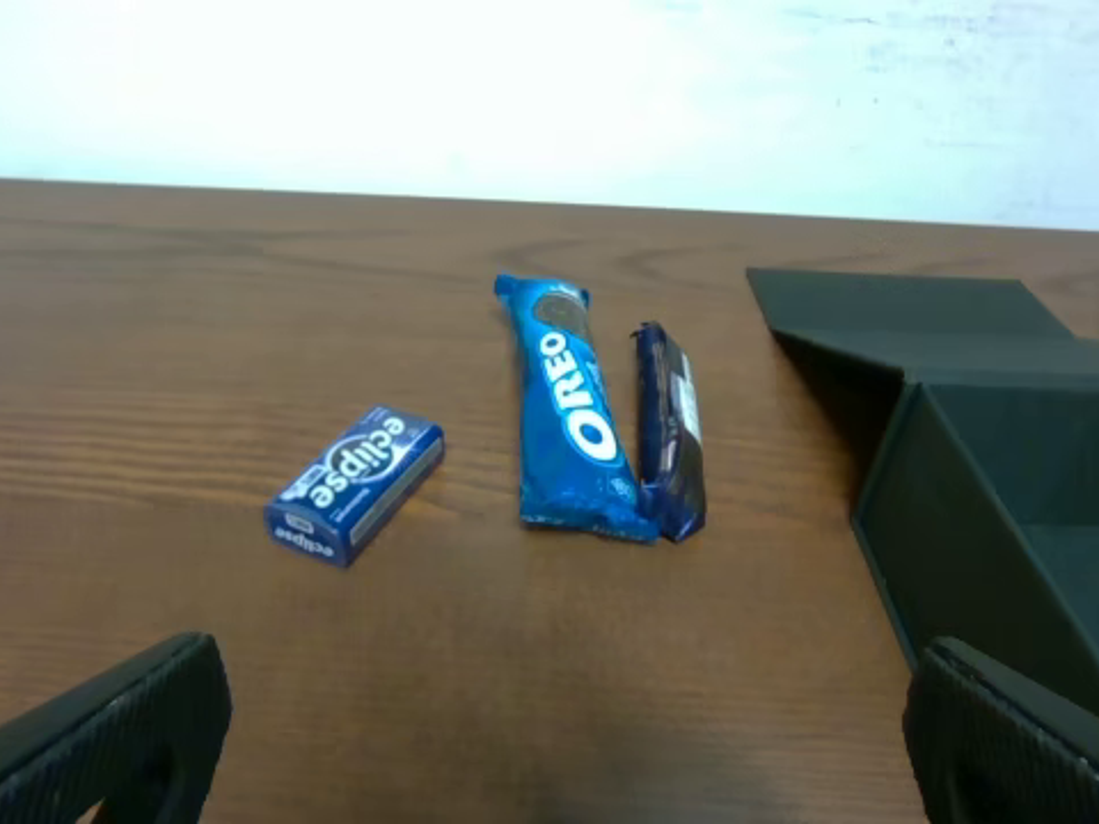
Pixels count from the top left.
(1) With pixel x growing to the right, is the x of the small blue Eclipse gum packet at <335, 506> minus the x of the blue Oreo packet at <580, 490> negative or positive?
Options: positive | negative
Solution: negative
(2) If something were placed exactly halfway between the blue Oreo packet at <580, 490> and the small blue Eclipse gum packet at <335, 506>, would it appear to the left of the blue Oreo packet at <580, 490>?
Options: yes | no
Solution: yes
